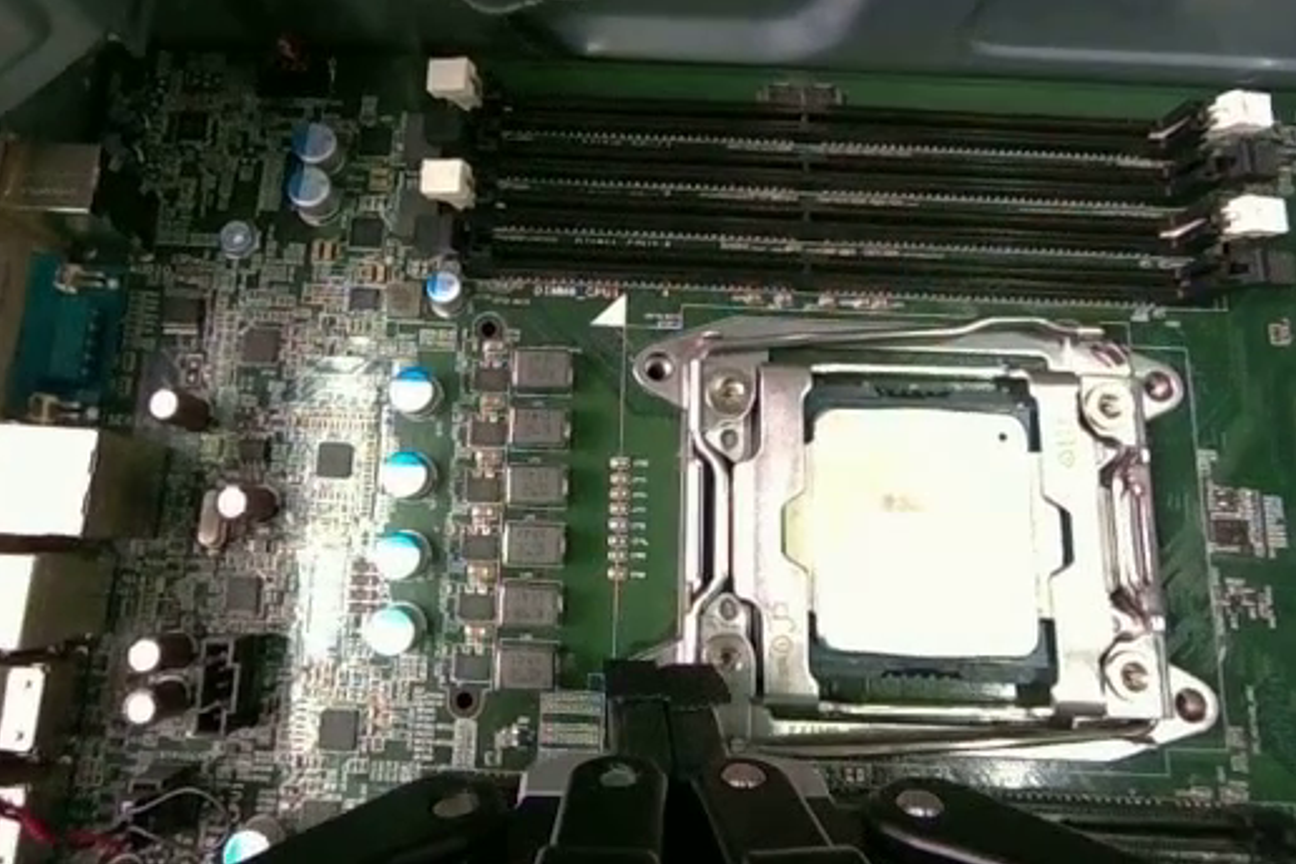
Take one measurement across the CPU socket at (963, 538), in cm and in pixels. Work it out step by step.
Physical span ≈ 8.2 cm
Opposite edges: (685, 536), (1155, 540)
Span in pixels = √((1155 − 685)² + (540 − 536)²) = 470 px
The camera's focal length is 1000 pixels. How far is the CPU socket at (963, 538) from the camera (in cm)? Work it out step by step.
Distance from the camera = focal length × physical span / span in pixels = 1000 × 8.2 / 470 = 17.4 cm
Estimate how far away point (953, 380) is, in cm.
18.3
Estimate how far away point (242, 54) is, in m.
0.203
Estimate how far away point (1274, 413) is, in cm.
18.5
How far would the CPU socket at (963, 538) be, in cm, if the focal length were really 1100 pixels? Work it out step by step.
Distance from the camera = focal length × physical span / span in pixels = 1100 × 8.2 / 470 = 19.2 cm
